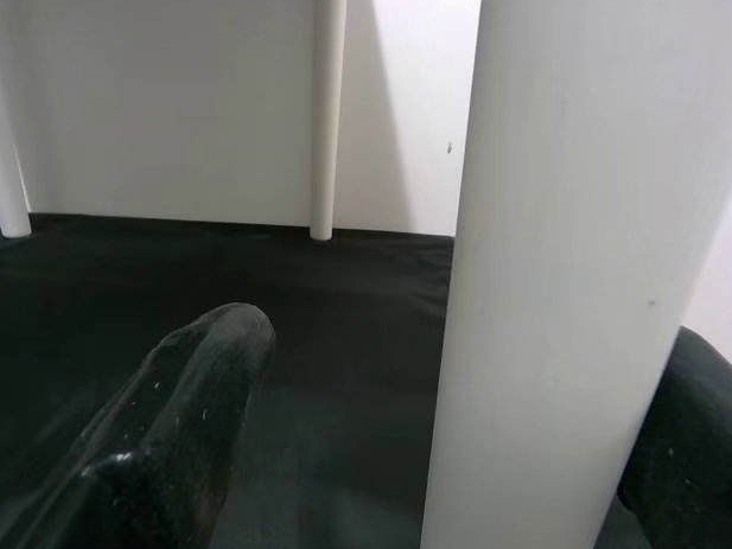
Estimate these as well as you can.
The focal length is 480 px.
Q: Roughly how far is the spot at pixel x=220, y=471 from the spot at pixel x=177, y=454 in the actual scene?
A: 13 mm
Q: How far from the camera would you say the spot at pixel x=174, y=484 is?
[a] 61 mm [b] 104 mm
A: a
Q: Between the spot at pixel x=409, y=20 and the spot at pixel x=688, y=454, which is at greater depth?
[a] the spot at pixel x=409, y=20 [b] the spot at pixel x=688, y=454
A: a
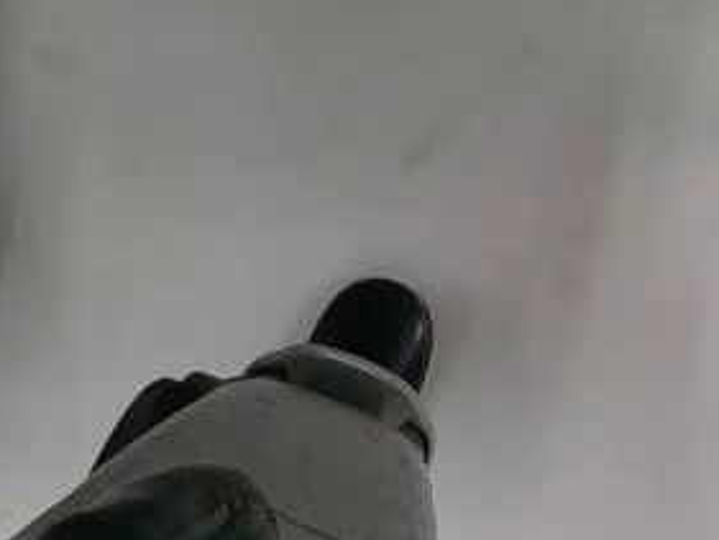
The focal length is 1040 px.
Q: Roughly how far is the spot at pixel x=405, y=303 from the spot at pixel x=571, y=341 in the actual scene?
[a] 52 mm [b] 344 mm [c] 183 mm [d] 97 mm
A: d
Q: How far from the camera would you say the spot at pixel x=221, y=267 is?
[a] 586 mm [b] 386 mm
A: a
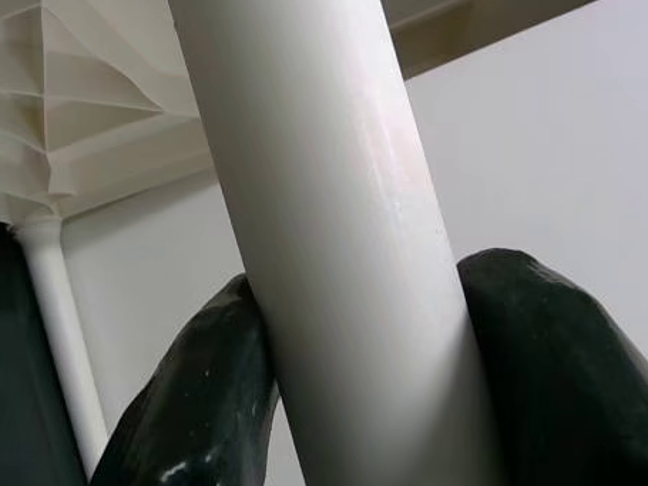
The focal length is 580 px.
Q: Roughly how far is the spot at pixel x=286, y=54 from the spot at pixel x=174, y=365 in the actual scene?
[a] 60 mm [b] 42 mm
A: b
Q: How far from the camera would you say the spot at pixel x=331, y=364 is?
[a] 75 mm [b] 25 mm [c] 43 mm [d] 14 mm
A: a
